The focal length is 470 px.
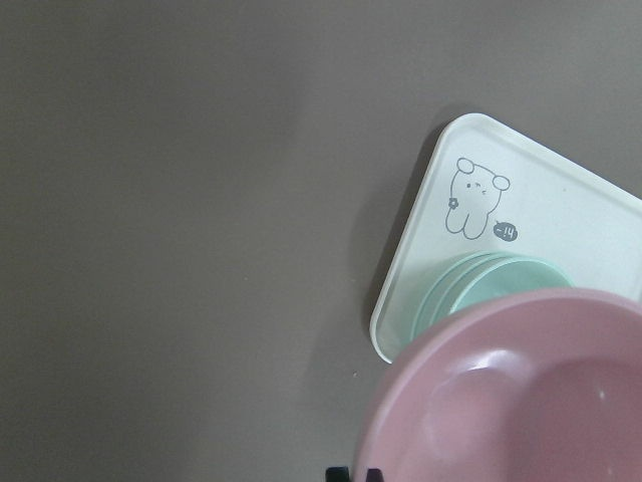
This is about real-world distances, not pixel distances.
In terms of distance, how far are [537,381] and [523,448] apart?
0.105 ft

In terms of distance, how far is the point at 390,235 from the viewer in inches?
15.25

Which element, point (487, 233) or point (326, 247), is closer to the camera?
point (326, 247)

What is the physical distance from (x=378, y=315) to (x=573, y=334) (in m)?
0.197

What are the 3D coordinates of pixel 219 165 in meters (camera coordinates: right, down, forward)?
(-0.073, -0.056, 0.334)

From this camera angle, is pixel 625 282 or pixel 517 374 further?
pixel 625 282

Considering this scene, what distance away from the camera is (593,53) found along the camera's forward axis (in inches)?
16.81

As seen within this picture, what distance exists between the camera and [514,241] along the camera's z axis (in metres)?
0.429

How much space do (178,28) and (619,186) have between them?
0.429m

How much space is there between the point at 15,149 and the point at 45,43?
0.068m

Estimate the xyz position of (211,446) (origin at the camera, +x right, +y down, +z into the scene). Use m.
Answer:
(-0.086, 0.157, 0.362)

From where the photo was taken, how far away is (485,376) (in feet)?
0.686

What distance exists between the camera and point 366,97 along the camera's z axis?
0.363 metres

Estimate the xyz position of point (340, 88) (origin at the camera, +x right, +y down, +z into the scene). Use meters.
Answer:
(0.014, -0.118, 0.355)

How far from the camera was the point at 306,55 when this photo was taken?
1.125ft

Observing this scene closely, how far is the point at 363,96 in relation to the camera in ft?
1.187

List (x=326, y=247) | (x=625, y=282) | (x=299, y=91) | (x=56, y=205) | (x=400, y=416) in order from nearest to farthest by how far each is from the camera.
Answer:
(x=400, y=416) < (x=56, y=205) < (x=299, y=91) < (x=326, y=247) < (x=625, y=282)

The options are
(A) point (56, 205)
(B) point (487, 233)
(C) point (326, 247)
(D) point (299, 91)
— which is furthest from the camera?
(B) point (487, 233)

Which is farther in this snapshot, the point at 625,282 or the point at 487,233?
the point at 625,282

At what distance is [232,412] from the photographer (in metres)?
0.364

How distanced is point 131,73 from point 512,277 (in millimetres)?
312

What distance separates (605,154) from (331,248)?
29.2 centimetres

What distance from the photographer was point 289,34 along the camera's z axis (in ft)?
1.105
